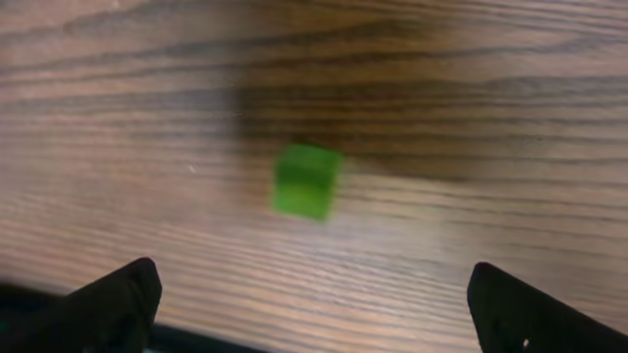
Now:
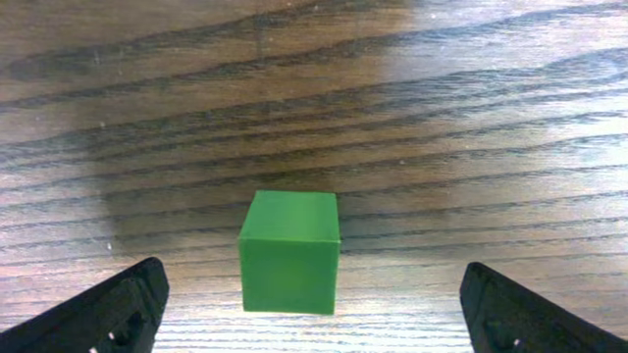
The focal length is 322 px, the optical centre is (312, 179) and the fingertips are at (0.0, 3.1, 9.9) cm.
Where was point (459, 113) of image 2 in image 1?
[429, 107]
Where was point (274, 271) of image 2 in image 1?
[292, 185]
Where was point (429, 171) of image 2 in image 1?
[405, 145]
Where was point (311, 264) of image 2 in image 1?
[314, 183]
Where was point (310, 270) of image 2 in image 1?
[313, 186]
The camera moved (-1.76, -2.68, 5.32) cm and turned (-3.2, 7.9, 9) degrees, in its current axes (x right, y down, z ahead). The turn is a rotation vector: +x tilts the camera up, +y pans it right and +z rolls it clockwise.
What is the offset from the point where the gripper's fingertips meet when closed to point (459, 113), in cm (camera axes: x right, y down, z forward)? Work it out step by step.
Match in image 1: (429, 107)
Lens distortion: small
With the camera's turn undone = (429, 107) rotated by (3.2, -7.9, -9) degrees = (369, 77)
Parallax in x = 369 - 459 = -90 px
Pixels from centre = 369 - 312 = 57 px
Depth = (focal length × move right - pixels from centre × move ahead) / parallax = (322 × (-1.76) - 57 × 5.32) / (-90) = (-566.72 - 303.24) / (-90) = -869.96 / (-90) = 9.7 cm
Right of the camera = (x - centre x) × depth / focal length = (459 - 312) × 9.7 / 322 = 4.4 cm
Down from the camera = (y - centre y) × depth / focal length = (113 - 179) × 9.7 / 322 = -2.0 cm
Offset = (right, down, depth) - fingertips = (4.4, -2.0, 9.7) - (0.0, 3.1, 9.9) = (4.4, -5.1, -0.2) cm
Would closing now pinch that exact spot? no
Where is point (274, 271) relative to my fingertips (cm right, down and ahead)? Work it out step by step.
Match in image 1: (292, 185)
Lens distortion: small
With the camera's turn undone = (292, 185) rotated by (3.2, -7.9, -9) degrees = (247, 174)
Parallax in y = 174 - 271 = -97 px
Pixels from centre = 174 - 179 = -5 px
Depth = (focal length × move down - pixels from centre × move ahead) / parallax = (322 × (-2.68) - (-5) × 5.32) / (-97) = (-862.96 - (-26.6)) / (-97) = -836.36 / (-97) = 8.6 cm
Right of the camera = (x - centre x) × depth / focal length = (274 - 312) × 8.6 / 322 = -1.0 cm
Down from the camera = (y - centre y) × depth / focal length = (271 - 179) × 8.6 / 322 = 2.5 cm
Offset = (right, down, depth) - fingertips = (-1.0, 2.5, 8.6) - (0.0, 3.1, 9.9) = (-1.0, -0.6, -1.3) cm
Would closing now pinch that exact spot? maybe
